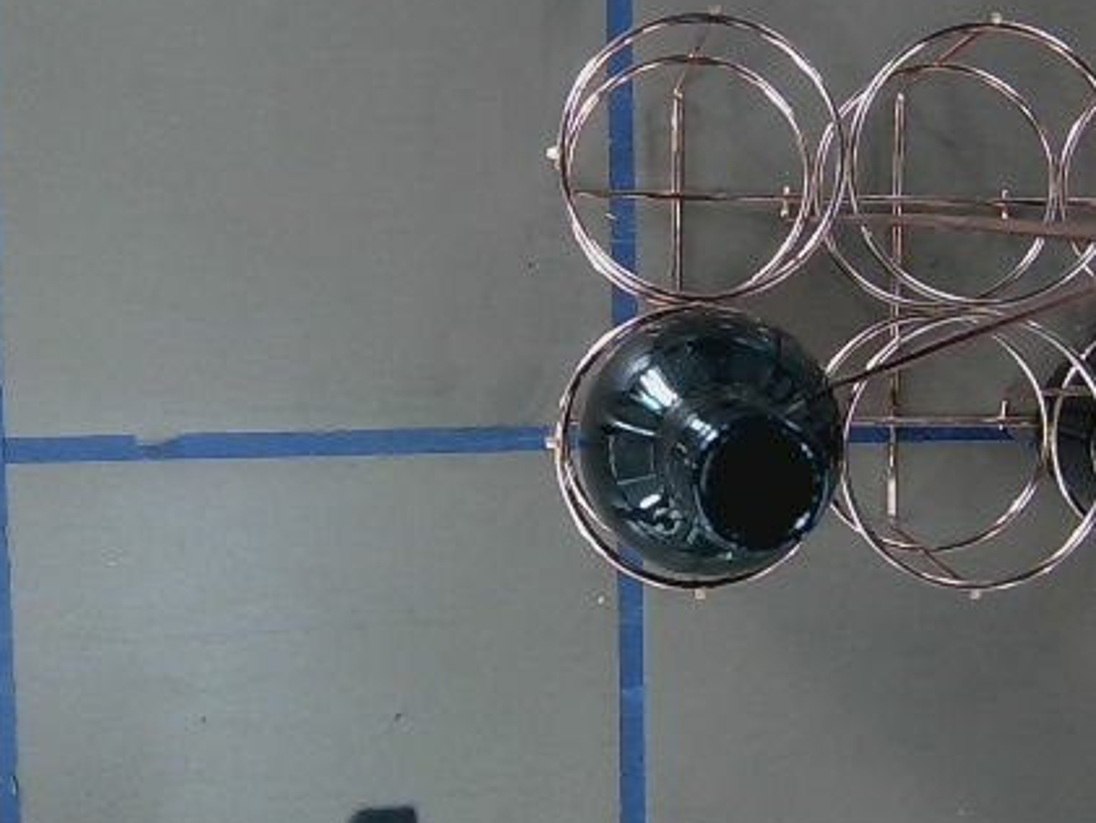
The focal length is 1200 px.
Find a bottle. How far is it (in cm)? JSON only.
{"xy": [704, 378], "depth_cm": 30.0}
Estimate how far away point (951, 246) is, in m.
0.478
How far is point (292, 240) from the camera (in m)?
0.461
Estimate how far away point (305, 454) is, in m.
0.466
